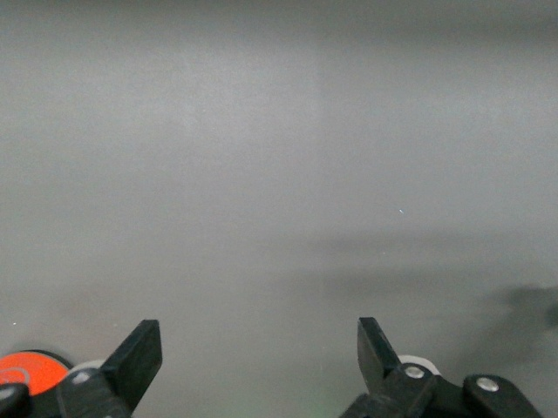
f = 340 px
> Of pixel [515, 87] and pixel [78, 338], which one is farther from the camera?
pixel [78, 338]
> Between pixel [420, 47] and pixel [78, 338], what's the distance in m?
0.772
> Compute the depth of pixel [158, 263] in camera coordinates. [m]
0.588
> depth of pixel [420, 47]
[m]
0.524
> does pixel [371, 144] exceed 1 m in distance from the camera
No.
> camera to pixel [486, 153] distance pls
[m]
0.551
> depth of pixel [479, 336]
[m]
0.606
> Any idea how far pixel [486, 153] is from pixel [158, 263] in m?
0.583
